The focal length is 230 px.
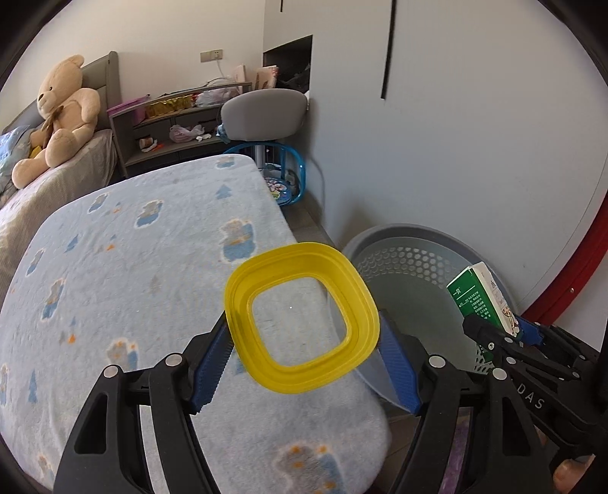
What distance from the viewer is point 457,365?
0.954 ft

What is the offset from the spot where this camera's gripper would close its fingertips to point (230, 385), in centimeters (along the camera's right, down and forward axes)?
(-6.6, 7.6, 4.7)

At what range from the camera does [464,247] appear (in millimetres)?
295

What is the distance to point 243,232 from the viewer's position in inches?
12.70

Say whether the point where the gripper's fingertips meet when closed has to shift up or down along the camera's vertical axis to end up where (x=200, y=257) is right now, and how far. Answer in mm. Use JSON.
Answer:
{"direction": "up", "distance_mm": 37}

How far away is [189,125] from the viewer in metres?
1.20

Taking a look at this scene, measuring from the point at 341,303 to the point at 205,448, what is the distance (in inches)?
6.57

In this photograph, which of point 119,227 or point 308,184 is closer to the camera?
point 119,227

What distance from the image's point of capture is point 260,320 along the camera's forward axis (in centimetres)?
22.7

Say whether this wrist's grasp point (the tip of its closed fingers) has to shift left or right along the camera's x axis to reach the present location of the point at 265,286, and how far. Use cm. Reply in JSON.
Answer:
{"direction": "left", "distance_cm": 2.1}

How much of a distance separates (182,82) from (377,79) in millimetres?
1583

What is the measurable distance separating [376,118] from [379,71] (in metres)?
0.14

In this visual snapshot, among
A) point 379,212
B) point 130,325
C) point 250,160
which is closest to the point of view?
point 130,325

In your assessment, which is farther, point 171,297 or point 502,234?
point 502,234

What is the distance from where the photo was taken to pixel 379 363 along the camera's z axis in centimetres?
16.7

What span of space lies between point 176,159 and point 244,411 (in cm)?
135.8

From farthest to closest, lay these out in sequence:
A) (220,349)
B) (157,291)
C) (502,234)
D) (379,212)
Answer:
(379,212) > (502,234) > (157,291) > (220,349)

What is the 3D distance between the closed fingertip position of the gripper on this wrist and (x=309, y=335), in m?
0.10

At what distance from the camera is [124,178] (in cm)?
103.9

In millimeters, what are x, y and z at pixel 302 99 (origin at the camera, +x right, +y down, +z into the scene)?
(-11, -651, 790)

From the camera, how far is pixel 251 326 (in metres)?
0.11

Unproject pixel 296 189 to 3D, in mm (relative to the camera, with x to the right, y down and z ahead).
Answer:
(-44, -372, 1197)

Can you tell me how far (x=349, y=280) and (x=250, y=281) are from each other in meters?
0.05

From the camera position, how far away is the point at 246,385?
0.588ft

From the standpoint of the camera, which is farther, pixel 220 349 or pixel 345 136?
pixel 345 136

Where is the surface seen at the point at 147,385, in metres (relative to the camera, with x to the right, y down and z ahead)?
(-0.059, 0.047, 0.062)

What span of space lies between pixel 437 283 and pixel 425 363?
0.33m
